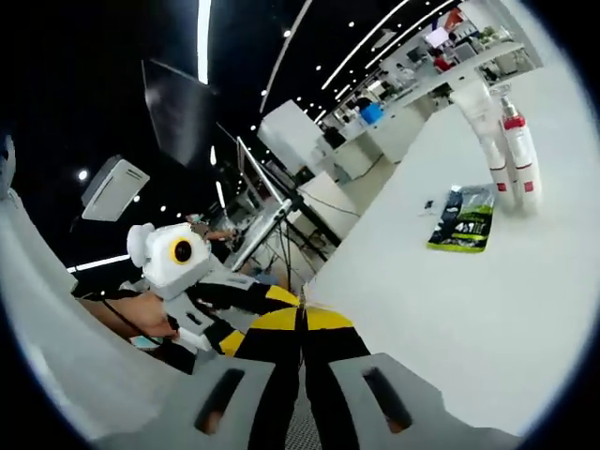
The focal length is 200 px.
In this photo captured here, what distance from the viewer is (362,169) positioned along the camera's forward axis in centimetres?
359.1

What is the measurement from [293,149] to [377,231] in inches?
172.83

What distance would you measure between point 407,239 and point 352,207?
194.1cm

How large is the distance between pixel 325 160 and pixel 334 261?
4.129 meters

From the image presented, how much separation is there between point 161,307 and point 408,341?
0.301 meters

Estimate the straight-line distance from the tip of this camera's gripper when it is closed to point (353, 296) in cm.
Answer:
25.4

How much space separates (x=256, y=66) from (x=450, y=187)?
350.4cm

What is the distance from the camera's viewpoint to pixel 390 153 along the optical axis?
276.0 cm

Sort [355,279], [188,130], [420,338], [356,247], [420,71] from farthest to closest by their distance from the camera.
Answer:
[420,71], [188,130], [356,247], [355,279], [420,338]

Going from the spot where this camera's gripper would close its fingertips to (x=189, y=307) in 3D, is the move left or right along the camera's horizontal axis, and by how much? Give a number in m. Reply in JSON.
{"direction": "left", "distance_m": 0.122}

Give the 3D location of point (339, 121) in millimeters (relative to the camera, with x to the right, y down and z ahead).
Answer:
(1087, -2846, 5076)

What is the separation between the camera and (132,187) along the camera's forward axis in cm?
200.2

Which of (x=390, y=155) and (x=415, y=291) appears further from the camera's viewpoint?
(x=390, y=155)

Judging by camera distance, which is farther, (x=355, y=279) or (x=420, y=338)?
(x=355, y=279)

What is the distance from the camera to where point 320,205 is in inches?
83.44

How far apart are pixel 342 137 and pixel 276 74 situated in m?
1.846

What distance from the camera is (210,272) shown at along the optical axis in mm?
216

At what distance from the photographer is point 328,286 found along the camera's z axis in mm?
441

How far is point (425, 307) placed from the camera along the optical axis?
211mm

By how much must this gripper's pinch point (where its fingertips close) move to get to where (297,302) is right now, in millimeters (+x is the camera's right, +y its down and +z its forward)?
(-15, 24, 55)

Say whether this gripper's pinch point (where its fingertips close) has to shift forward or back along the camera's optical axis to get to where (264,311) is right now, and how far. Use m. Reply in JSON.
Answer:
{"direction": "forward", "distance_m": 0.060}

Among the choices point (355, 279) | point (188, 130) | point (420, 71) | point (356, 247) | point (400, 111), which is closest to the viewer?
point (355, 279)

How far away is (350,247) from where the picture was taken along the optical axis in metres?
0.510

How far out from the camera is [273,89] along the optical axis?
3.633 metres

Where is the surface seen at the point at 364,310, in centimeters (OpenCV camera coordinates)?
(10.6, 15.2, 30.0)

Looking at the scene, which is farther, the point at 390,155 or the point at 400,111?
the point at 390,155

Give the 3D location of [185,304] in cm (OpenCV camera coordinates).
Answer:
(-11.8, 8.4, 16.3)
